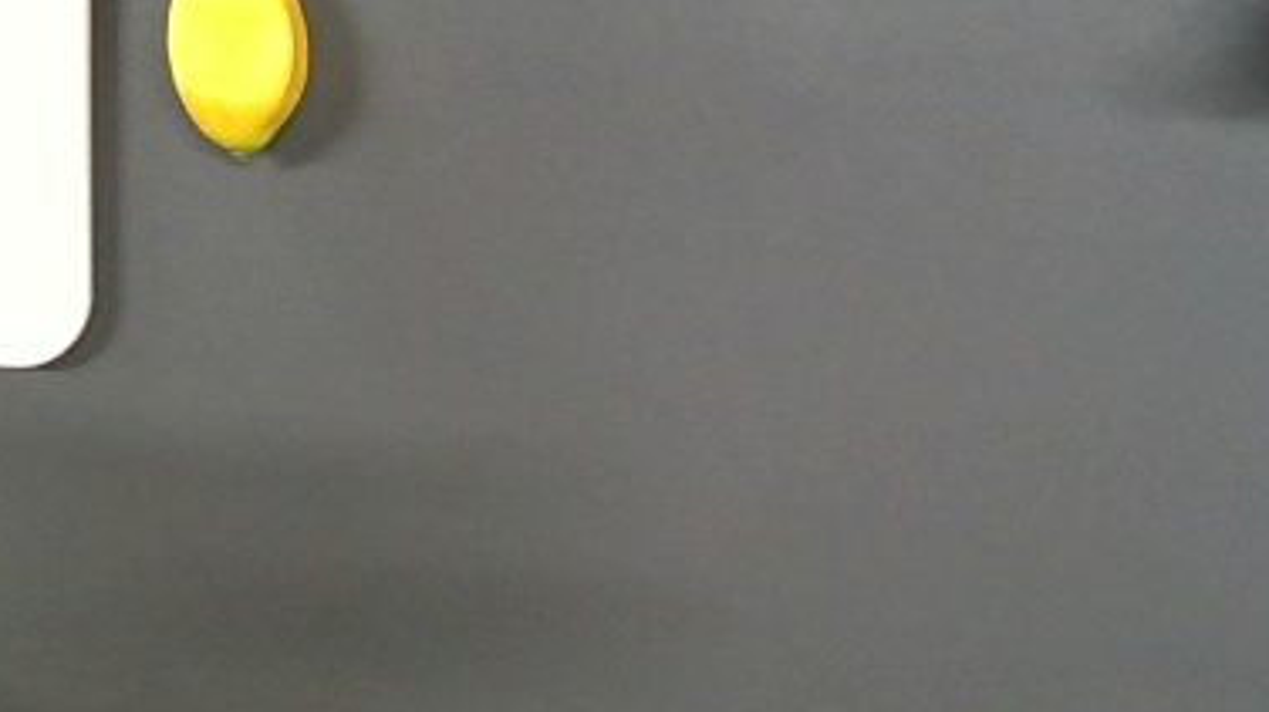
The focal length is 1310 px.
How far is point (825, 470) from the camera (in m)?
0.605
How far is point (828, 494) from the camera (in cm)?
60.6
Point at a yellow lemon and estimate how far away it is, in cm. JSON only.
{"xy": [237, 28], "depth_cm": 54.2}
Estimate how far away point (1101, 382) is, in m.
0.597
